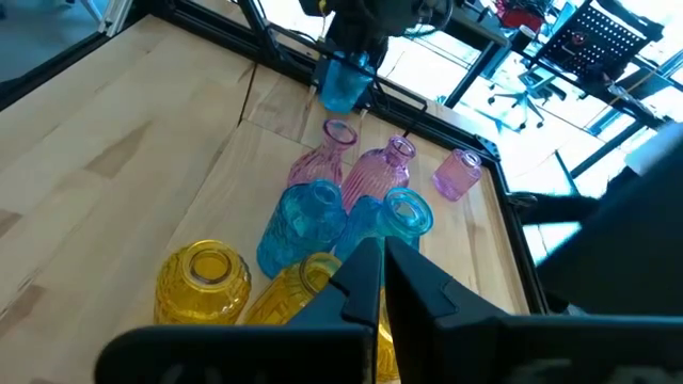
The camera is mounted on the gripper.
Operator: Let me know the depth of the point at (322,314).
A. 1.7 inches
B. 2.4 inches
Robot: B. 2.4 inches
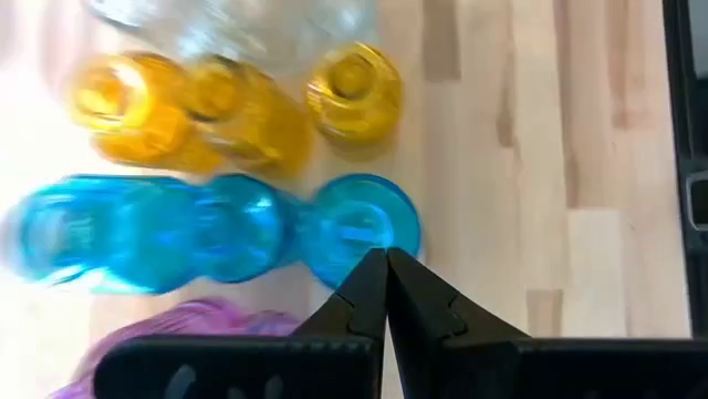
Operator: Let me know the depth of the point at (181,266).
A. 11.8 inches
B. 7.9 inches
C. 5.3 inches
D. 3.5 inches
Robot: B. 7.9 inches
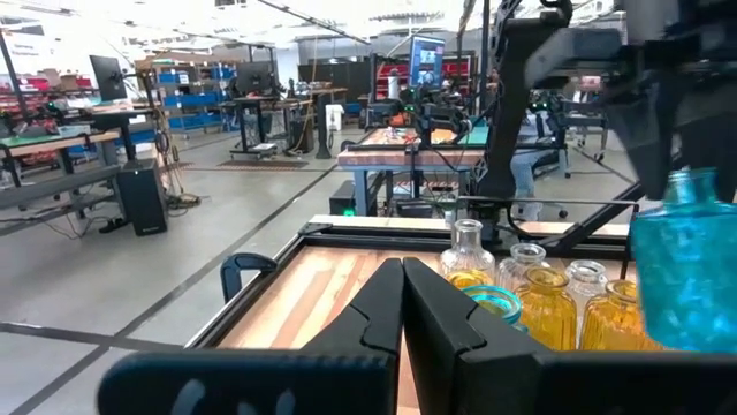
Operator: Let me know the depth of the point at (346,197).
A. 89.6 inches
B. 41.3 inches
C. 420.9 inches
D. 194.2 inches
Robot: A. 89.6 inches
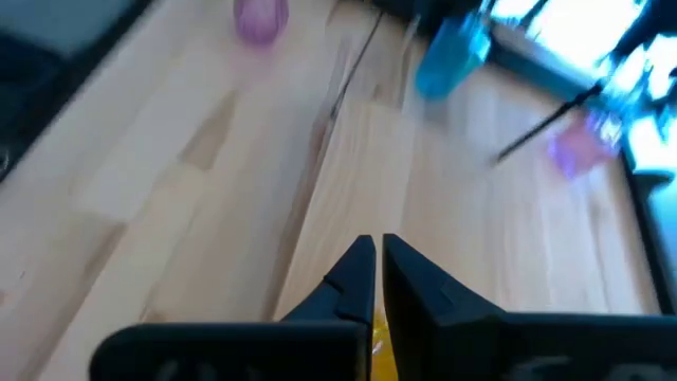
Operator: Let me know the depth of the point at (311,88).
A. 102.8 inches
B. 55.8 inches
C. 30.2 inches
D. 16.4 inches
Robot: D. 16.4 inches
